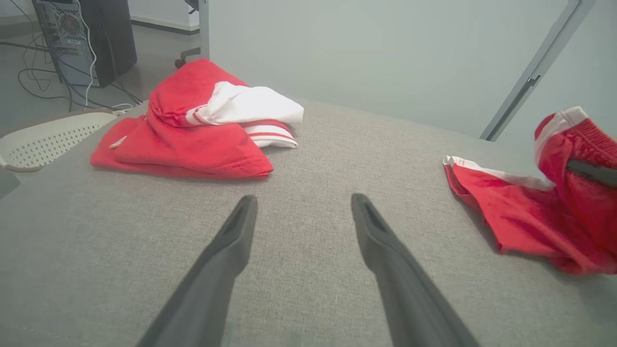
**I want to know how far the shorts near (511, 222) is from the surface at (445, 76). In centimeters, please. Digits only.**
63.4

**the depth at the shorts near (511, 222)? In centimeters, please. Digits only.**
25.6

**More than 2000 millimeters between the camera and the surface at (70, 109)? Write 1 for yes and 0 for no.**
0

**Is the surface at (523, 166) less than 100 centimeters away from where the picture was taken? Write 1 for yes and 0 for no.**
1

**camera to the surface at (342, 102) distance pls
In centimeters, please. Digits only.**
79.5

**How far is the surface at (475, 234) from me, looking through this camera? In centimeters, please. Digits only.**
25.5

